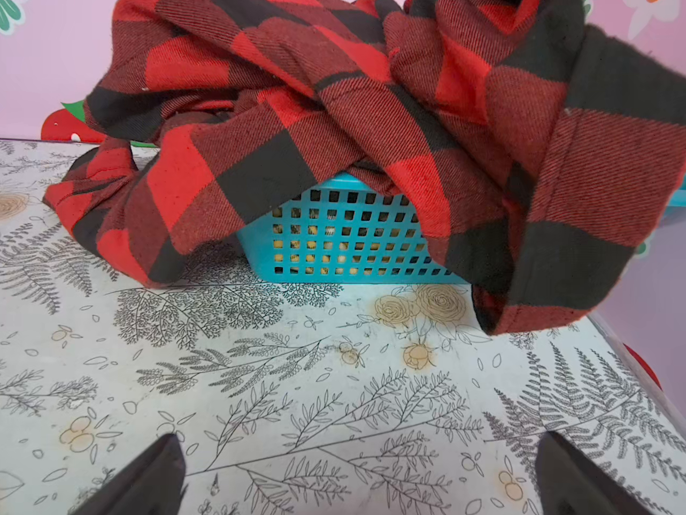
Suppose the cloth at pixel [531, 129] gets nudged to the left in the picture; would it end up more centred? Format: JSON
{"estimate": "yes"}
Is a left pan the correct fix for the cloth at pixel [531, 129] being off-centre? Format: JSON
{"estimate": "no"}
